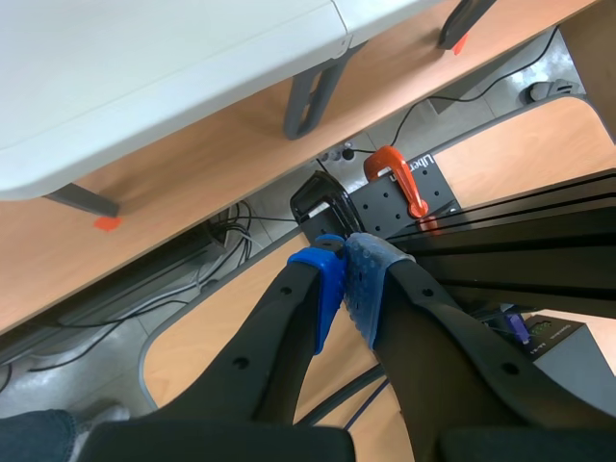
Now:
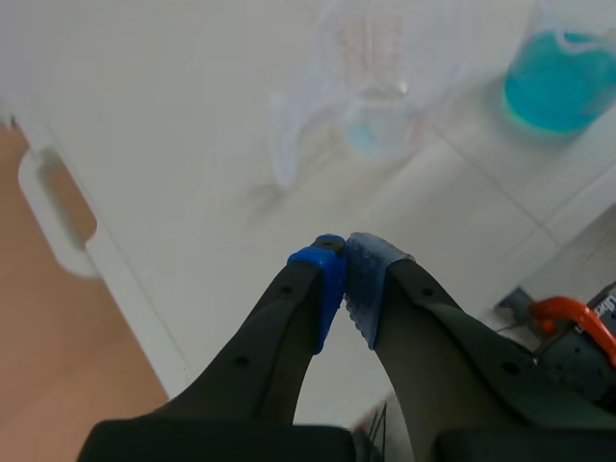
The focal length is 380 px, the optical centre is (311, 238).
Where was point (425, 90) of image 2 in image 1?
out of view
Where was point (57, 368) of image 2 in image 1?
out of view
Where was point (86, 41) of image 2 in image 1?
out of view
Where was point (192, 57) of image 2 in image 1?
out of view
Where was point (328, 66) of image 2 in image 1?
out of view
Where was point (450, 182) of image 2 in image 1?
out of view
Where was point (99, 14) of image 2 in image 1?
out of view
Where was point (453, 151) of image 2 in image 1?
out of view
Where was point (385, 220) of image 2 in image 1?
out of view
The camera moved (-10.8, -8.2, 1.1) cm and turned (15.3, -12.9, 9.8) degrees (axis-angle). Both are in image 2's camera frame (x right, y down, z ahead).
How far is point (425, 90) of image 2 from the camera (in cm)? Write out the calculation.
Same point in image 1: out of view, so can't triangulate
Depth by eye ≈ 31.0 cm
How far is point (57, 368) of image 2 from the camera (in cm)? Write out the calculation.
Same point in image 1: out of view, so can't triangulate
Depth by eye ≈ 50.0 cm
